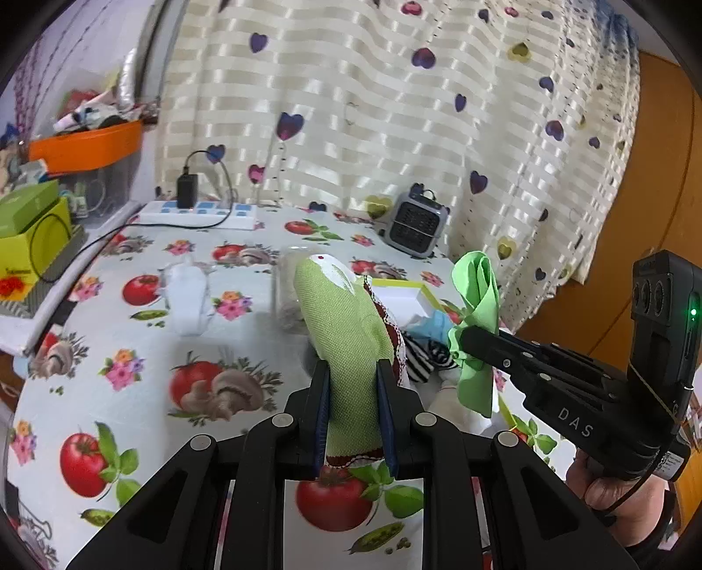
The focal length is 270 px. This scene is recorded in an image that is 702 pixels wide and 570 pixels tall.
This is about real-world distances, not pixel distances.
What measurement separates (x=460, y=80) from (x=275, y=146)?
474 mm

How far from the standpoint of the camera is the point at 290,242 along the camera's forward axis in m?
0.50

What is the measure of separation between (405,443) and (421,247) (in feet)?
1.82

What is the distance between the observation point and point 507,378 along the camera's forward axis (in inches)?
14.48

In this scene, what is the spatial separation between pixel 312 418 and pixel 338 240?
1.674 feet

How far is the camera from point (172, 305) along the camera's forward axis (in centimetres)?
25.9

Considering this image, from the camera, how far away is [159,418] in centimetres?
19.1

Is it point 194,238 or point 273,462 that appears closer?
point 273,462

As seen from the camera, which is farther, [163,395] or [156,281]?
[156,281]

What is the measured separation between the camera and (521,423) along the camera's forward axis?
30.0 cm

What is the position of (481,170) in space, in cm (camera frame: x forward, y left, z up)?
(60.4, -35.0, 34.0)

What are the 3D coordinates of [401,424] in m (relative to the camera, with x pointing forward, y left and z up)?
(0.078, -0.016, -0.040)

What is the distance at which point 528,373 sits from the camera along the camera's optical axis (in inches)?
4.57

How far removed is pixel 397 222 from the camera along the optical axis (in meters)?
0.58

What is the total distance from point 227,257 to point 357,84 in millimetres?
442

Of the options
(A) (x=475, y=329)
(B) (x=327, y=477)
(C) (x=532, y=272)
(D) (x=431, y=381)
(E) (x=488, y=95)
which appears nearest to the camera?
(A) (x=475, y=329)

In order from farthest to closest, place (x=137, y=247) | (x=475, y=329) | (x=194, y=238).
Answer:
(x=194, y=238) > (x=137, y=247) > (x=475, y=329)

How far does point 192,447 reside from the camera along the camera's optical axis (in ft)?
0.20

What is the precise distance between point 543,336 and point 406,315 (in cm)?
88.0

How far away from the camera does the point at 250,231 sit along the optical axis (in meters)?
0.49

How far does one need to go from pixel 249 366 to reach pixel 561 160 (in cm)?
94.3

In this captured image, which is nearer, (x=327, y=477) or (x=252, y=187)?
(x=327, y=477)

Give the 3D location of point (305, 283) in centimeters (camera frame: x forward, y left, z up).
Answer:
(12.9, 2.1, 0.7)
